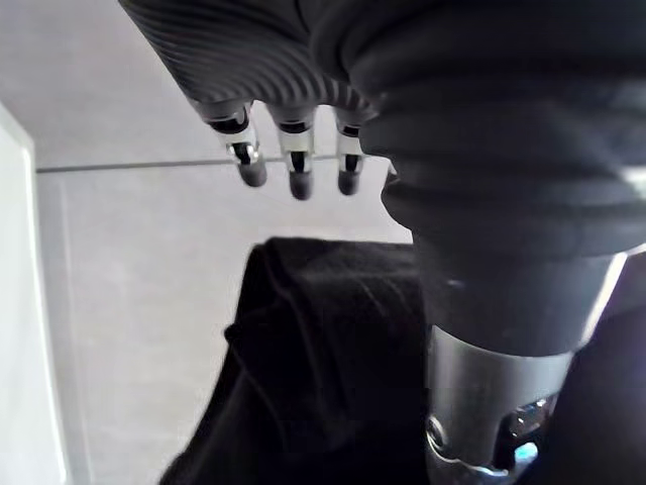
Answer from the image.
How far from the camera would you say the spot at pixel [619, 269] is? Tell me briefly.
The camera is separated from the spot at pixel [619, 269] by 5.9 centimeters.
How far from the camera would you say the spot at pixel [493, 158] is? Tell me briefly.
The camera is separated from the spot at pixel [493, 158] by 5.2 centimeters.
How far from the camera would you say the spot at pixel [601, 317] is? Tell me briefly.
The camera is separated from the spot at pixel [601, 317] by 8.1 centimeters.
How far from the camera would you say the spot at pixel [209, 417] is? Tell me briefly.
The camera is separated from the spot at pixel [209, 417] by 11.6 centimeters.
